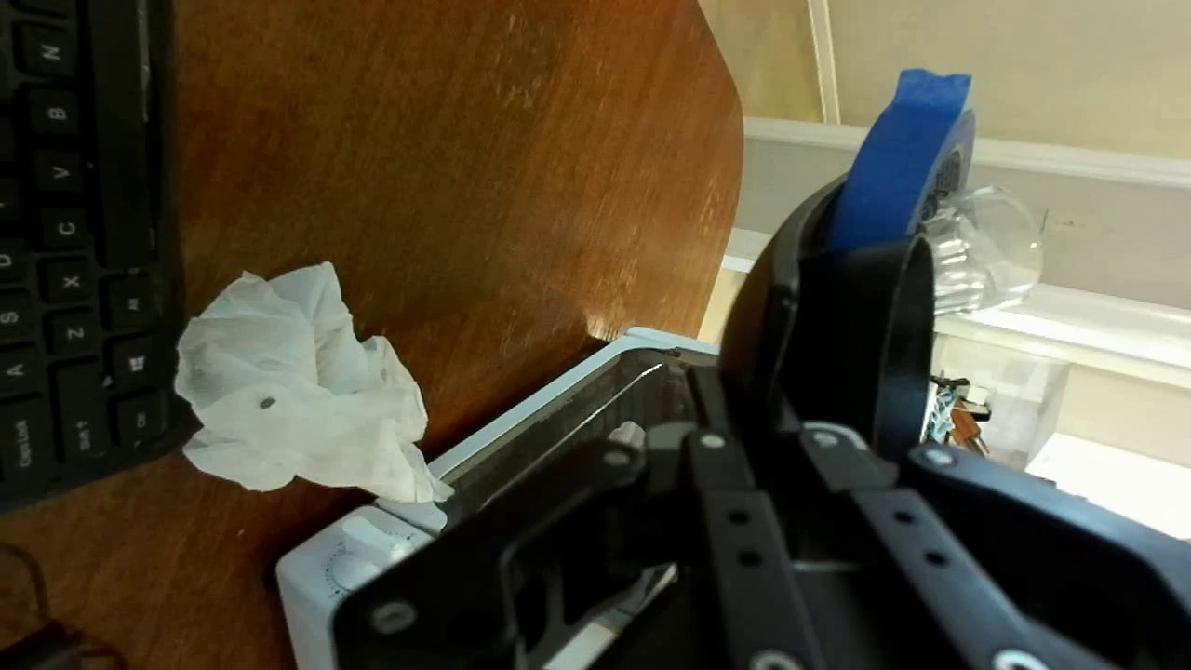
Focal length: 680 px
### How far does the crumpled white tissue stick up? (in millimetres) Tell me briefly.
Its top is 51 mm up.

